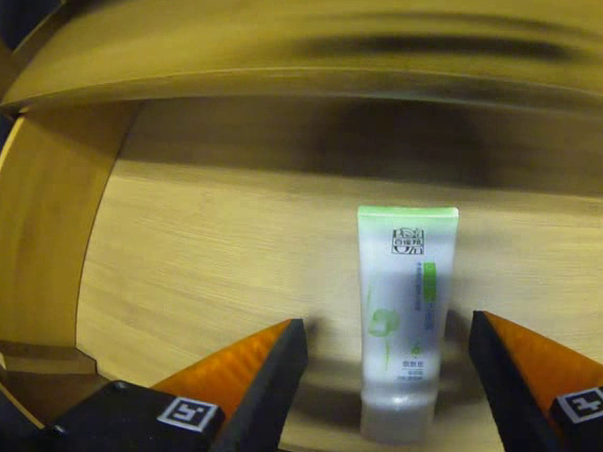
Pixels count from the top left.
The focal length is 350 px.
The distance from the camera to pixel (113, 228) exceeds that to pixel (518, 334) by 13.8 cm.
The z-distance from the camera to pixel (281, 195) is 21.8 cm.
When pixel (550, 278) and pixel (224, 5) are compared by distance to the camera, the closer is pixel (224, 5).
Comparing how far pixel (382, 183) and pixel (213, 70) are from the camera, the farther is pixel (382, 183).
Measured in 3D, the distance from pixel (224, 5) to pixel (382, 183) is 14.2 cm.
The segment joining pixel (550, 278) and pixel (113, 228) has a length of 30.7 cm.
